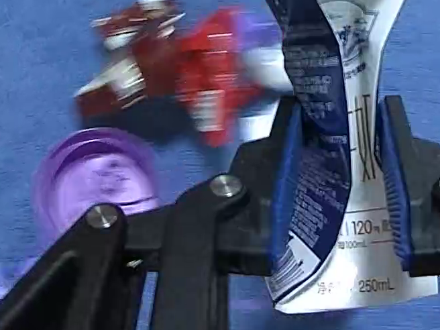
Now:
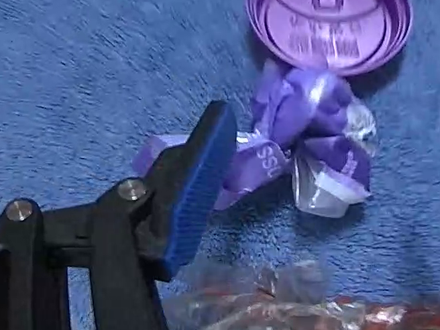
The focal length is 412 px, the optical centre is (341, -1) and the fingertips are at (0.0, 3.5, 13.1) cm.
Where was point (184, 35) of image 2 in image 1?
[9, 184]
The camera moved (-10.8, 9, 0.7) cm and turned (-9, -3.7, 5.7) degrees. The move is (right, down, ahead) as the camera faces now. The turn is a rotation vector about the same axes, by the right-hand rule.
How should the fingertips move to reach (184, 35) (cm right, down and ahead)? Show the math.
In image 1: (9, 184)
Lens distortion: too large to triangulate
Depth ≈ 20.4 cm
Right of the camera ≈ -8.2 cm
Down from the camera ≈ 1.9 cm
From the fingertips = (right, down, depth) − fingertips = (-8.2, 1.9, 20.4) − (0.0, 3.5, 13.1) = (-8.2, -1.6, 7.3) cm
Would closing now pinch that exact spot? no
